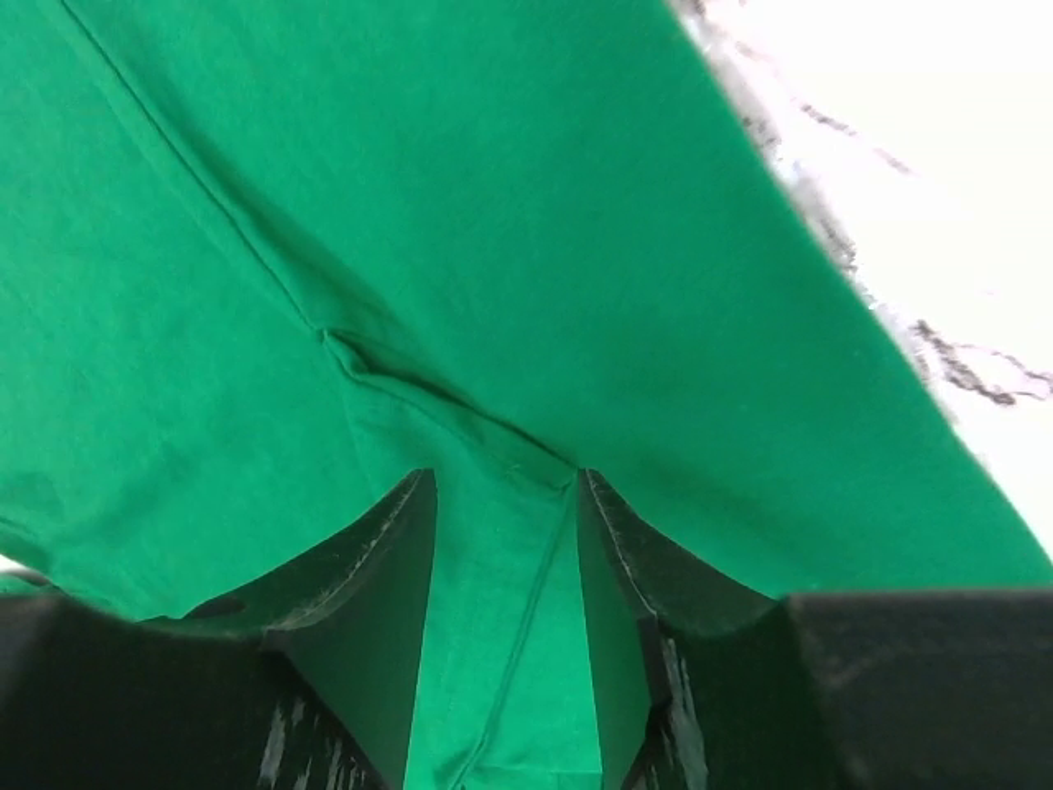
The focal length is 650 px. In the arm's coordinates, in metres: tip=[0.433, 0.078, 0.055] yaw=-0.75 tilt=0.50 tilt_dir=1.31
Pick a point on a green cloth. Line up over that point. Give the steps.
Green cloth: pixel (331, 246)
Where the gripper would land: (542, 412)
Gap right in the image: about -0.059 m
Gap up in the image: about 0.045 m
Image right, in the arm's axes = (cos(yaw), sin(yaw)) = (cos(-0.75), sin(-0.75)) = (0.732, -0.682)
Image up, in the arm's axes = (-sin(yaw), cos(yaw)) = (0.682, 0.732)
Move = gap right * image right + gap up * image up = -0.059 * (0.732, -0.682) + 0.045 * (0.682, 0.732) = (-0.012, 0.073) m
Goal = tip + move = (0.433, 0.078) + (-0.012, 0.073) = (0.421, 0.151) m
Distance to move = sqrt((-0.012)^2 + 0.073^2) = 0.074 m
Lined up before the move (within 0.02 m)? 0.074 >= 0.02, so no
